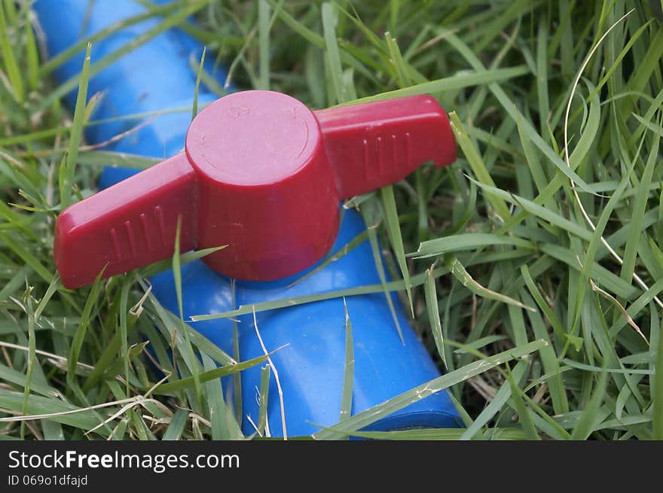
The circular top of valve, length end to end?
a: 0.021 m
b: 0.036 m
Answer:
b
